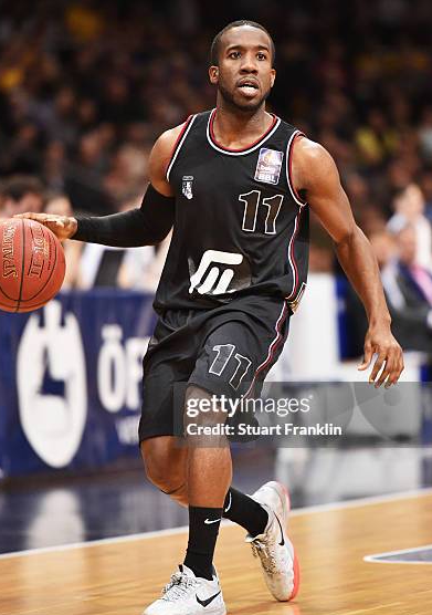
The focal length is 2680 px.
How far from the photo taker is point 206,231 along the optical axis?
31.0 ft

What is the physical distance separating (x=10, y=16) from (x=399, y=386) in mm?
12082

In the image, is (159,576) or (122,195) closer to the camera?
(159,576)

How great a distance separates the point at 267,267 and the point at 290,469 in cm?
985

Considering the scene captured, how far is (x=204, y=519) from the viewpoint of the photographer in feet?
29.3

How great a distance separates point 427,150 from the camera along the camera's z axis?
33.0 meters

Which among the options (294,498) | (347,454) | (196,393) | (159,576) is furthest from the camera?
(347,454)

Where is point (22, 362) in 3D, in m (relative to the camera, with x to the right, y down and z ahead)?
(-1.23, 0.35, 17.04)

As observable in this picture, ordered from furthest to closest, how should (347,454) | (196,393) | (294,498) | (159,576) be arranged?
1. (347,454)
2. (294,498)
3. (159,576)
4. (196,393)

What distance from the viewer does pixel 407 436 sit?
21.8 metres

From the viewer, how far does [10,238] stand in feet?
31.7

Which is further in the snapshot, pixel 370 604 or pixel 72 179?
pixel 72 179

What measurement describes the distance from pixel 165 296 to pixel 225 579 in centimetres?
176

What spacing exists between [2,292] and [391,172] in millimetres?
21244

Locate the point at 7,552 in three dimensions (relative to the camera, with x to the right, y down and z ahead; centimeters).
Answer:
(-97, 114, 1248)

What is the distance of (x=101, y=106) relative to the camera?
1129 inches

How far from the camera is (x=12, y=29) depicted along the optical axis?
31.1 meters

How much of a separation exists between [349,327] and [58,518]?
309 inches

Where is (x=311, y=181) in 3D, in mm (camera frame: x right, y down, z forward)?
(333, -439, 9396)

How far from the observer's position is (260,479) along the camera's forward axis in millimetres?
17961

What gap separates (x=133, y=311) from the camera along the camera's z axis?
18962 millimetres

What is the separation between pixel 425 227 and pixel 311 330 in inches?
175

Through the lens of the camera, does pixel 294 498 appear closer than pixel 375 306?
No
